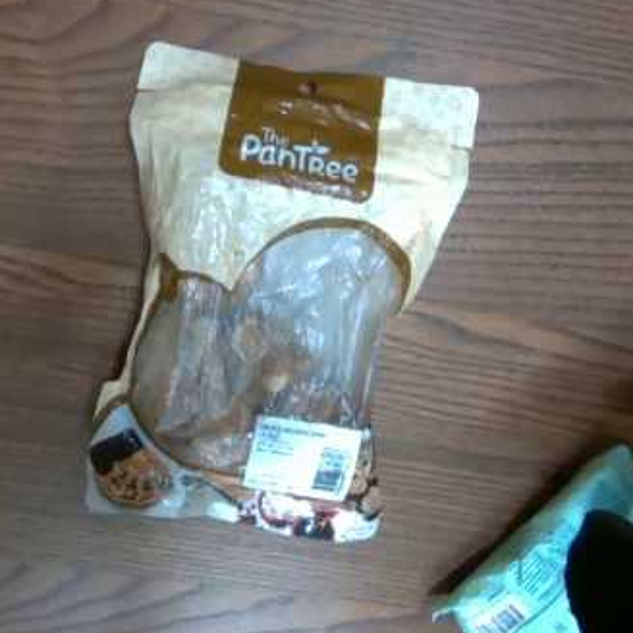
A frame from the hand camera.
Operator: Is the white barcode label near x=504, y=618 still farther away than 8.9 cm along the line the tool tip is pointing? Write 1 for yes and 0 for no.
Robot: 1
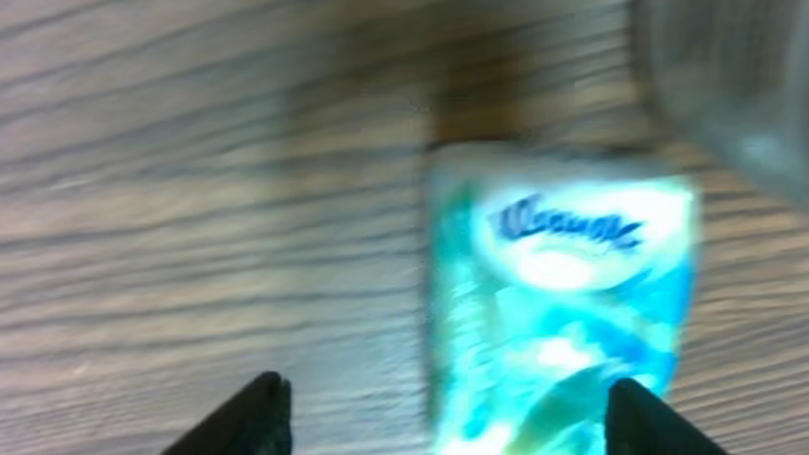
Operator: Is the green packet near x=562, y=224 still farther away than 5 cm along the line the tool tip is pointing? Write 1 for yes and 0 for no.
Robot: 0
